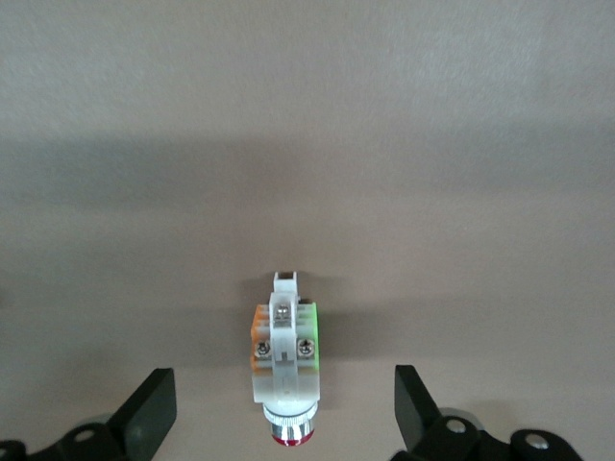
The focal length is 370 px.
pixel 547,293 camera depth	19.1 cm
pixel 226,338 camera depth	19.6 cm
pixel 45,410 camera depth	20.7 cm
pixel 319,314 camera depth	19.3 cm
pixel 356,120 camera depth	16.2 cm
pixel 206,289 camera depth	18.6 cm
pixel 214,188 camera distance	17.0 cm
